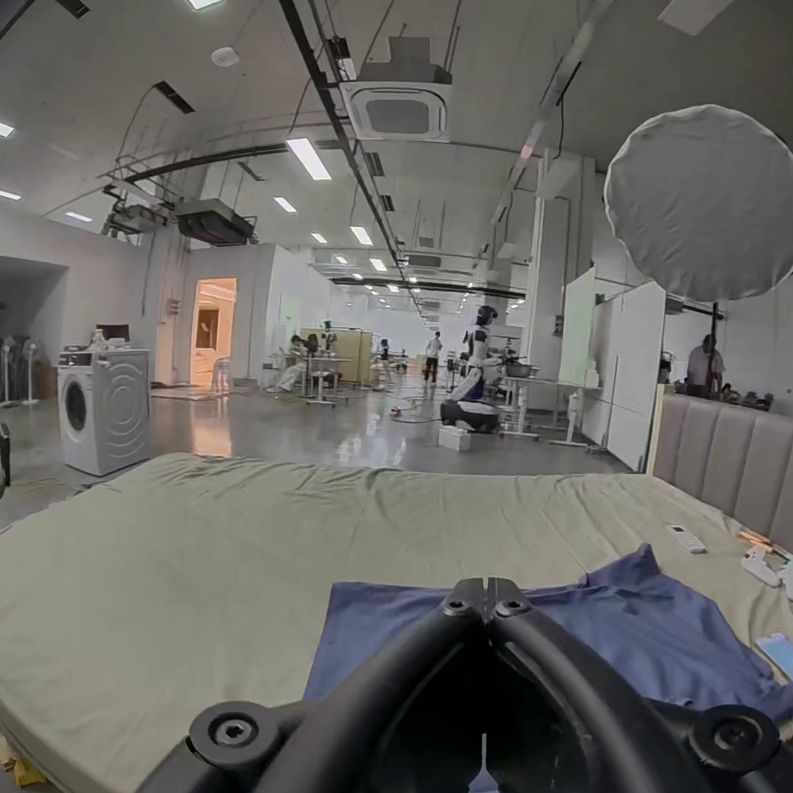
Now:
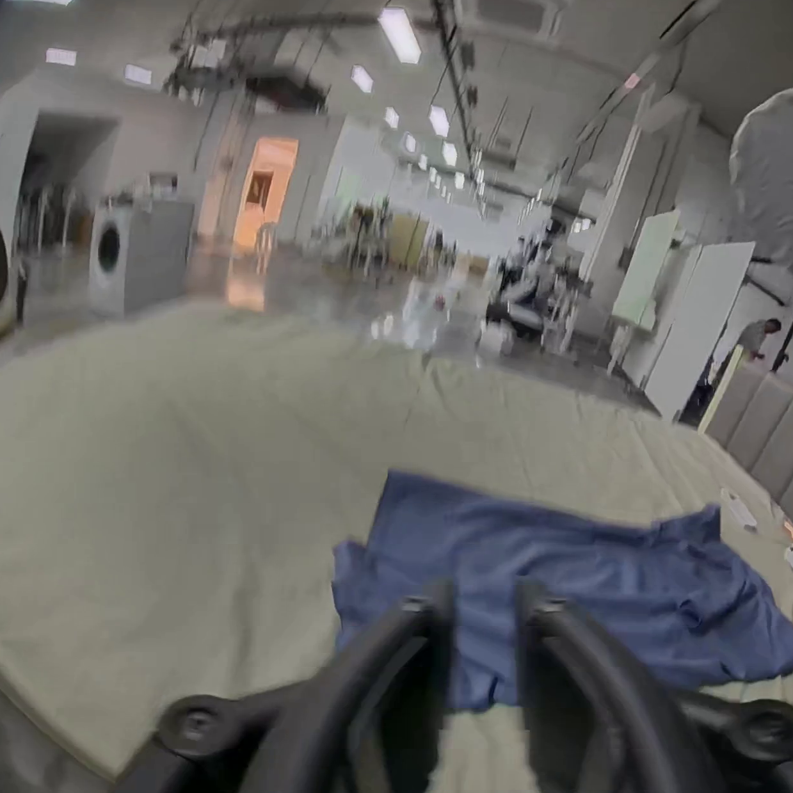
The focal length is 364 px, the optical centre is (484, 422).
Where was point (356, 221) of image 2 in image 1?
[302, 348]
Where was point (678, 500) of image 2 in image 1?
[615, 549]
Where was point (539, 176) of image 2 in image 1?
[466, 266]
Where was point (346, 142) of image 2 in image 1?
[280, 269]
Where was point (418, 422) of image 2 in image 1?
[362, 538]
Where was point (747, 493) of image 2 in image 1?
[696, 519]
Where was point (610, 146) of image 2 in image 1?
[522, 221]
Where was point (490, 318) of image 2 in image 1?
[445, 418]
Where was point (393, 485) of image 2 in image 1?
[338, 596]
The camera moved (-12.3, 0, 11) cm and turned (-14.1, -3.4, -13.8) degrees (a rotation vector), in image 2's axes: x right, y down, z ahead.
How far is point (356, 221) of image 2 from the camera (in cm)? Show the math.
In image 1: (302, 348)
Lens distortion: too large to triangulate
Estimated depth ≈ 566.6 cm
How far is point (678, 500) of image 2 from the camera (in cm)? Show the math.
In image 1: (615, 549)
Lens distortion: too large to triangulate
Estimated depth ≈ 70.9 cm
